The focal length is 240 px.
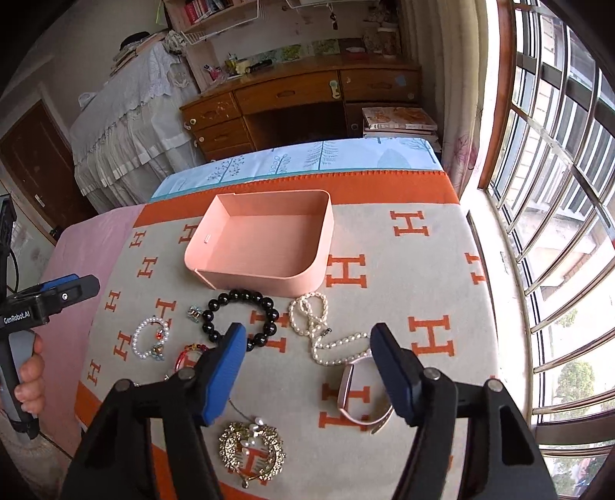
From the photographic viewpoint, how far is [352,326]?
23.2 centimetres

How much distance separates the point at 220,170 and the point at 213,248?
242 millimetres

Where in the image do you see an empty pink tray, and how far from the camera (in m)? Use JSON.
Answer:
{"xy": [323, 239], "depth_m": 0.253}

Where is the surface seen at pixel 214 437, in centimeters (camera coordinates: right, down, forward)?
(-10.2, 18.6, 18.9)

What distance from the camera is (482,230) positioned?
641mm

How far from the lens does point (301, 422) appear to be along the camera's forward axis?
18.8cm

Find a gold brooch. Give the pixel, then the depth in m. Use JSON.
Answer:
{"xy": [252, 456], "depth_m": 0.174}

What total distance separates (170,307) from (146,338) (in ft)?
0.211

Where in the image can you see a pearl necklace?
(311, 323)

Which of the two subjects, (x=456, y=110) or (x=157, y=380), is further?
(x=456, y=110)

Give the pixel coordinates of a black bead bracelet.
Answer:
[231,298]

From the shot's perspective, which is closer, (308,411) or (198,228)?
(308,411)

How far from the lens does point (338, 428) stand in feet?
0.586

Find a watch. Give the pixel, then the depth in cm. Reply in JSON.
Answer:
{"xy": [343, 396], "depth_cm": 17.5}

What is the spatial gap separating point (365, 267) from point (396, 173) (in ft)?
0.606

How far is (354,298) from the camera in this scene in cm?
24.8

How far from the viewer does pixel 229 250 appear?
0.323 meters

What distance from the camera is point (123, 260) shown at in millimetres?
389

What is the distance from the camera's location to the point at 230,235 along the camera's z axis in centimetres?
33.8

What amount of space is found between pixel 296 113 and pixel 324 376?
133.9cm

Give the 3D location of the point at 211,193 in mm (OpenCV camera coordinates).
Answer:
(-190, -140, 419)

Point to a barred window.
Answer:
(557, 192)

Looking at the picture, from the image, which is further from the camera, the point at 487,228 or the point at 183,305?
the point at 487,228
